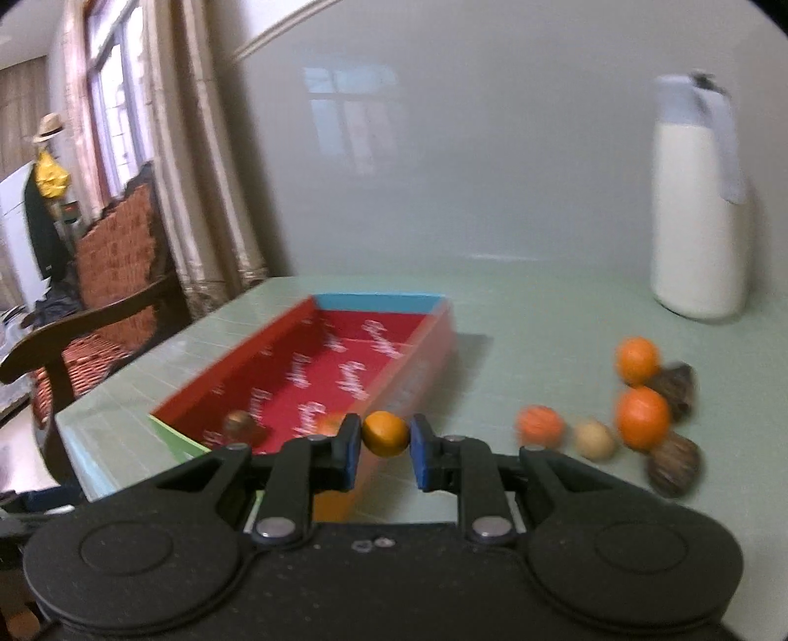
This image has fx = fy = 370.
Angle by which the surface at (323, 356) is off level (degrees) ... 2
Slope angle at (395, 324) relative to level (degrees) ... 86
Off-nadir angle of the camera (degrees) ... 66
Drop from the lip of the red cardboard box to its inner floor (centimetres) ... 5.4
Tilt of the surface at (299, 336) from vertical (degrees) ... 7
